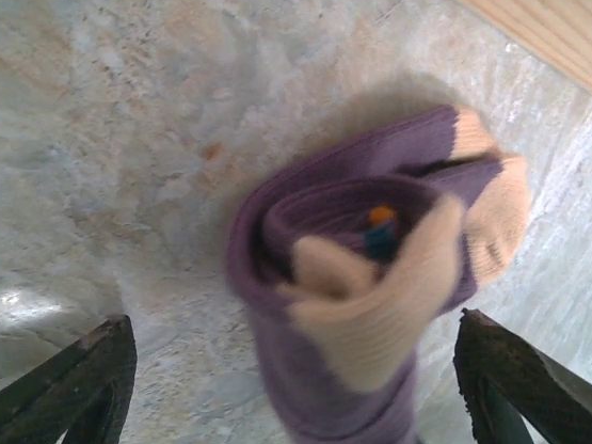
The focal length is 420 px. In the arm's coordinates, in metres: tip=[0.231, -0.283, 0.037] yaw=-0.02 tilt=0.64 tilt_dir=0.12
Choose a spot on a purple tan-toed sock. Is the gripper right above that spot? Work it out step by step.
Purple tan-toed sock: pixel (338, 317)
Where the gripper would land: (296, 335)
Error right in the picture ≈ 0.004 m
Error up in the picture ≈ 0.009 m
Picture right, in the arm's axes = (cos(yaw), sin(yaw)) = (cos(-0.02), sin(-0.02)) = (1.000, -0.020)
Picture up, in the arm's axes = (-sin(yaw), cos(yaw)) = (0.020, 1.000)
Move = error right × picture right + error up × picture up = 0.004 × (1.000, -0.020) + 0.009 × (0.020, 1.000) = (0.004, 0.009) m
Target = tip + move = (0.231, -0.283) + (0.004, 0.009) = (0.235, -0.274) m
Length of the move = √(0.004² + 0.009²) = 0.010 m
Lined up (within 0.02 m)? 0.010 < 0.02, so yes
